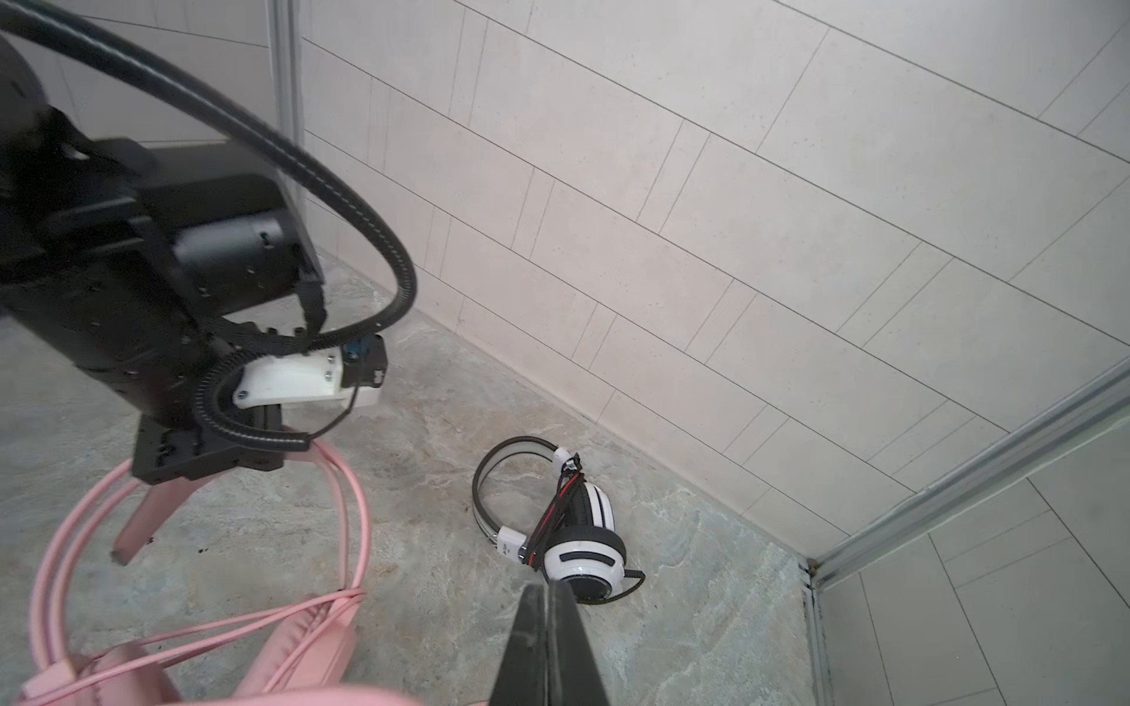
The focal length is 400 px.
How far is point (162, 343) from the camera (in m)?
0.21
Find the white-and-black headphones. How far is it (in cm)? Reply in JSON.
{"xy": [574, 545], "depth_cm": 45.5}
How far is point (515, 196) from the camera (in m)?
0.64
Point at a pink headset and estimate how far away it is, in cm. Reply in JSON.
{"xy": [308, 650], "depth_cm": 24.7}
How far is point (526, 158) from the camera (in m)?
0.61
